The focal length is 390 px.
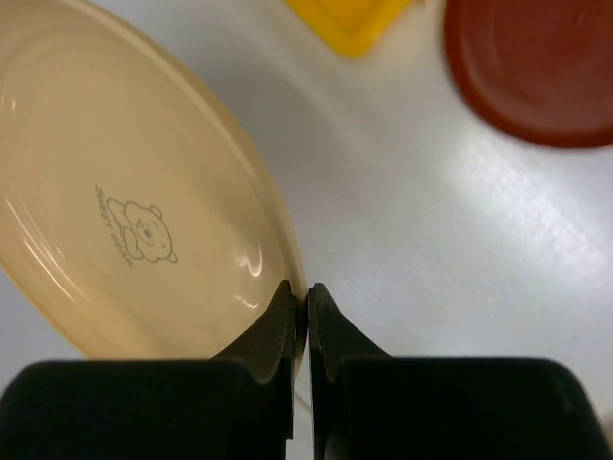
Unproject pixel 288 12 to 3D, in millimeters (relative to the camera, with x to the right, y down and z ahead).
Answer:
(-14, -172, 307)

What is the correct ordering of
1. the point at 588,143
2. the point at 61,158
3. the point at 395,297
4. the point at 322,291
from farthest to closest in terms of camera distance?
the point at 395,297 → the point at 588,143 → the point at 61,158 → the point at 322,291

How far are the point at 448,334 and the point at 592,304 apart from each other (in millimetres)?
108

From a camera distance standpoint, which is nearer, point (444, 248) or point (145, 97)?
point (145, 97)

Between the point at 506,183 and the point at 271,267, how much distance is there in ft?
0.71

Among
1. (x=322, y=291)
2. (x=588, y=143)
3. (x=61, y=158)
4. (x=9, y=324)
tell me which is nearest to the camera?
(x=322, y=291)

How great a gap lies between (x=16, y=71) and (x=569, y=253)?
345 mm

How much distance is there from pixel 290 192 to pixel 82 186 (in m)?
0.18

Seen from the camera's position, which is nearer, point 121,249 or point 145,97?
point 145,97

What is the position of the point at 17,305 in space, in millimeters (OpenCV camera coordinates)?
(-355, 93, 475)

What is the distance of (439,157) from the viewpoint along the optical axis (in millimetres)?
297

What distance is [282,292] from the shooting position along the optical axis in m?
0.13

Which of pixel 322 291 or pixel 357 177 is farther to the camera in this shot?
pixel 357 177

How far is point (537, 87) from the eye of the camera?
26.3 centimetres

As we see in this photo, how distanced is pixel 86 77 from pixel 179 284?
0.309 ft

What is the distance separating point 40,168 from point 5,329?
0.42 m

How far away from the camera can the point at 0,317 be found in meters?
0.49

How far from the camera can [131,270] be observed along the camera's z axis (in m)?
0.20

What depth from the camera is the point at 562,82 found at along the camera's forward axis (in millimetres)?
258

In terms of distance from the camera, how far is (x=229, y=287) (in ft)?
0.56

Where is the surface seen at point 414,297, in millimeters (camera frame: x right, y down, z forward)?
(91, 57, 328)

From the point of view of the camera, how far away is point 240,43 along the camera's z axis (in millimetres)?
325

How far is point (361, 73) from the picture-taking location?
0.30 metres
